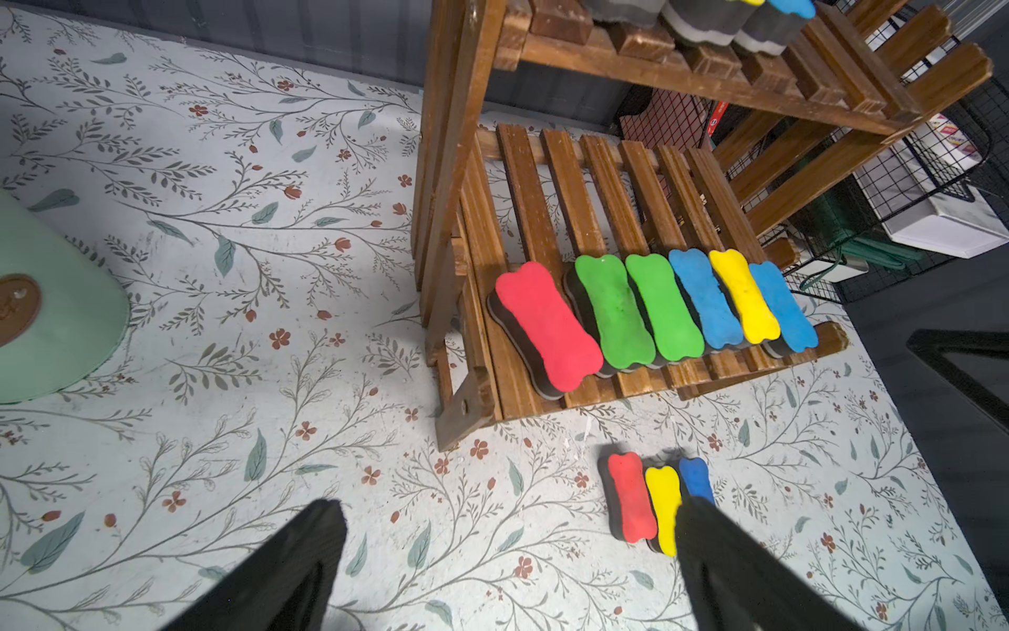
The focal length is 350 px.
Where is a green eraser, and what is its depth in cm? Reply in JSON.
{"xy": [674, 329], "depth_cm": 22.1}
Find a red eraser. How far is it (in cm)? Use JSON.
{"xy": [569, 351], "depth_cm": 19.2}
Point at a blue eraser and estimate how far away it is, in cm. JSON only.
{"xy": [691, 266], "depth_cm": 24.9}
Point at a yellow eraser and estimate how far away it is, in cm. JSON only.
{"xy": [762, 327], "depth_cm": 24.9}
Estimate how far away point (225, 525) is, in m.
0.248
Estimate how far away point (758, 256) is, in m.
0.297
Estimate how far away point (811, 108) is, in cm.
19.3
